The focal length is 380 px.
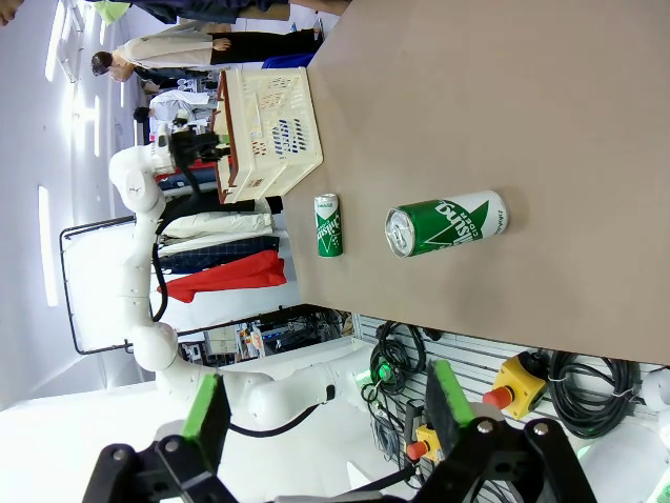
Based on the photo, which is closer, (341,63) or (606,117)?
(606,117)

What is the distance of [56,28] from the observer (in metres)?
2.784

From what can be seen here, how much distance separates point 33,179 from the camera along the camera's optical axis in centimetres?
263.3

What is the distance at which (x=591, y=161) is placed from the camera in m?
0.283

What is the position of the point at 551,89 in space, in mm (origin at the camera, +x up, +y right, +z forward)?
(158, 210, 304)

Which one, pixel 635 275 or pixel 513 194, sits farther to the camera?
pixel 513 194

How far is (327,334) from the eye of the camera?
3.587 m

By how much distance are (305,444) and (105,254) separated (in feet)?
6.602

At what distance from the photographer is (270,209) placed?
222.8cm

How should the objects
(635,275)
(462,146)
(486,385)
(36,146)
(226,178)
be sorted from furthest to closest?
(36,146) → (226,178) → (486,385) → (462,146) → (635,275)

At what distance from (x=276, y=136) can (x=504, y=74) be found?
1.844ft

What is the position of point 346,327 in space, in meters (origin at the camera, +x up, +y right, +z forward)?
(-0.647, 0.098, 3.177)

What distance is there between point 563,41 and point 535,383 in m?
0.471

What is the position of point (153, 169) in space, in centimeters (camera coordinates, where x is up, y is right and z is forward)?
(20.9, -46.1, 87.4)

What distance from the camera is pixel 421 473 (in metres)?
0.874

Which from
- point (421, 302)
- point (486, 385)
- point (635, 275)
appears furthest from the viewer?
point (486, 385)

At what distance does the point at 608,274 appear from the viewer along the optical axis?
28.5 cm

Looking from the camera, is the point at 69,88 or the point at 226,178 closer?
the point at 226,178

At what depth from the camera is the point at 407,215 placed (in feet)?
1.149

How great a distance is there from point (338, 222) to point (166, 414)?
1664 millimetres

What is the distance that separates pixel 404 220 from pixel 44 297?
3434 millimetres

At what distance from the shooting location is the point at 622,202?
0.856ft

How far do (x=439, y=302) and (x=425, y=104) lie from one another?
0.287 metres
